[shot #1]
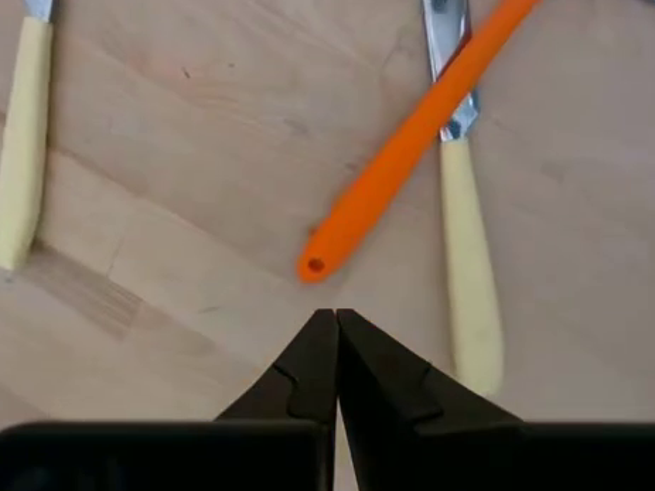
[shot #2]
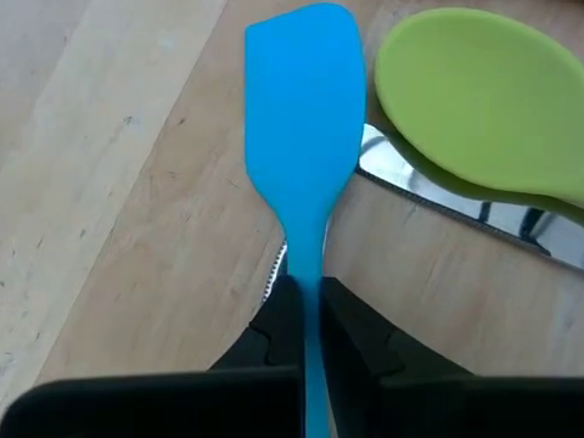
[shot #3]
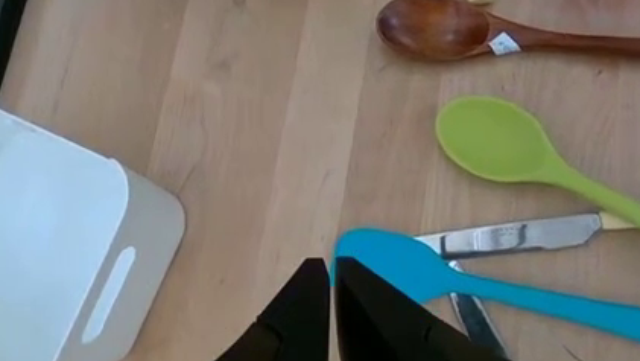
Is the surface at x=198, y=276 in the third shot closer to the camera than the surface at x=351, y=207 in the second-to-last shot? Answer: No.
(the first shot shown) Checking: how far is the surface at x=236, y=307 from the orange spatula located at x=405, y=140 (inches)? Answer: 4.2 in.
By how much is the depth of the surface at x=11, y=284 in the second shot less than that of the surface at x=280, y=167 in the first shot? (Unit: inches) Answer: 3.4 in.
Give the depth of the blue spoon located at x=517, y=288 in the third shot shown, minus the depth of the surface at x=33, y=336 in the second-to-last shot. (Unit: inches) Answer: 6.1 in.
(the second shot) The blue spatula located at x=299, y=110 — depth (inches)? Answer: 4.2 in.
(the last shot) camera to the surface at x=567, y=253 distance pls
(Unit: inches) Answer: 10.6 in.
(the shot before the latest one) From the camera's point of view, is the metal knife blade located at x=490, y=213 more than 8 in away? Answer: No.
